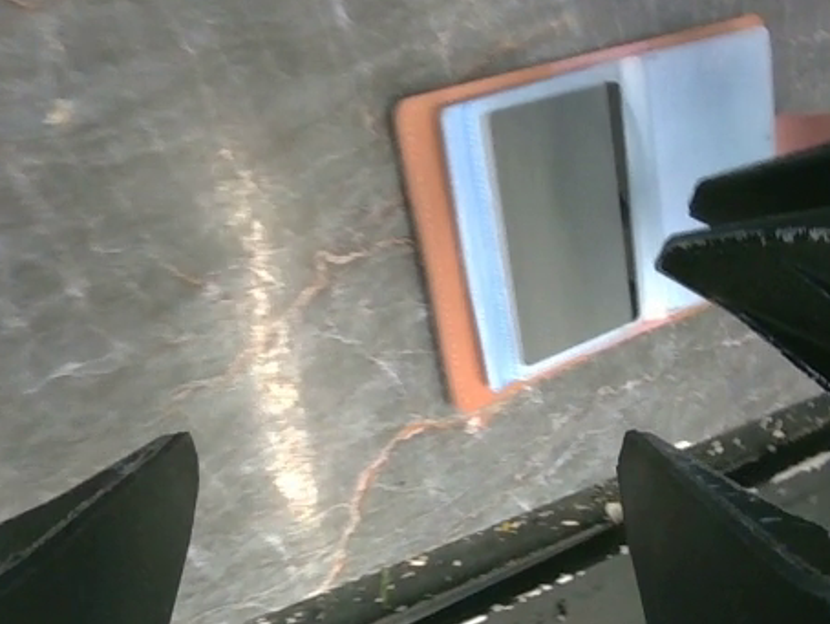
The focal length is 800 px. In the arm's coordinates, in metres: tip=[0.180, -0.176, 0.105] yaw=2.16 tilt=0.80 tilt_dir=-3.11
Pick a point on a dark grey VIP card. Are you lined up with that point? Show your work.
Dark grey VIP card: at (556, 138)
Where the gripper would land if lowered straight down: (248, 349)
Error right in the image ≈ 0.100 m
Error up in the image ≈ 0.062 m
Image right, in the arm's axes = (cos(yaw), sin(yaw)) = (cos(2.16), sin(2.16)) = (-0.556, 0.831)
Image up, in the arm's axes = (-sin(yaw), cos(yaw)) = (-0.831, -0.556)
Move = error right × image right + error up × image up = 0.100 × (-0.556, 0.831) + 0.062 × (-0.831, -0.556) = (-0.107, 0.049) m
Target = tip + move = (0.180, -0.176) + (-0.107, 0.049) = (0.073, -0.127) m
Distance to move = √((-0.107)² + 0.049²) = 0.118 m
Lined up (within 0.02 m)? 0.118 ≥ 0.02, so no
